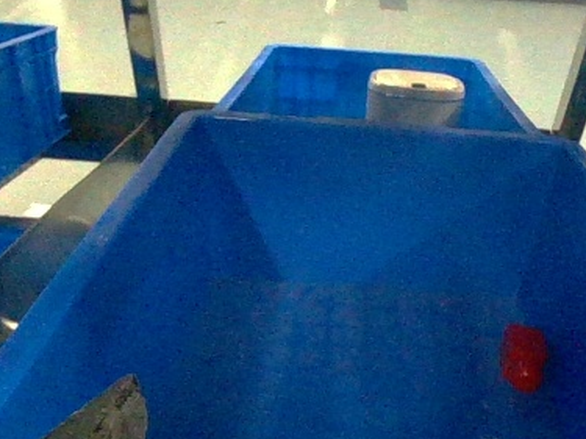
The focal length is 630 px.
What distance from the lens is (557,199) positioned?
552 millimetres

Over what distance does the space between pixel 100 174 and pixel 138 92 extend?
23.9cm

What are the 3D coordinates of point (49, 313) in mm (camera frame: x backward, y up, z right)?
(-308, -45, -116)

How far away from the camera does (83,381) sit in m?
0.33

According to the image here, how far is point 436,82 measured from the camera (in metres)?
0.86

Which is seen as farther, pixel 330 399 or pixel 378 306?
pixel 378 306

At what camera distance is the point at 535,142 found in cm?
55.1

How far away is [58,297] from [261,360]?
0.25 metres

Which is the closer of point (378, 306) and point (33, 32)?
point (378, 306)

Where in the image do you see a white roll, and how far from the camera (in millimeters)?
[413, 94], 831 millimeters

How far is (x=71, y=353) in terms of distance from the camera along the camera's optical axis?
31.4 cm

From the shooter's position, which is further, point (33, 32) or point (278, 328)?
point (33, 32)

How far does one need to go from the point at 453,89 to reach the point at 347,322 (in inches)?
16.21

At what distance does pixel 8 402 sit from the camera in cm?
25.9

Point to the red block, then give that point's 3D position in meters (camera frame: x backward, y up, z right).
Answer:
(525,355), at (-0.499, -0.113, 0.193)

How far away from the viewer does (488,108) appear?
2.571 ft

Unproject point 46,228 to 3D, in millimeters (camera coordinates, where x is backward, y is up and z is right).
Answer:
(-687, -11, -259)

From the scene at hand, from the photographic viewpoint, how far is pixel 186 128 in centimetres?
54.1

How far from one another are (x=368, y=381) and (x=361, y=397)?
0.80 inches
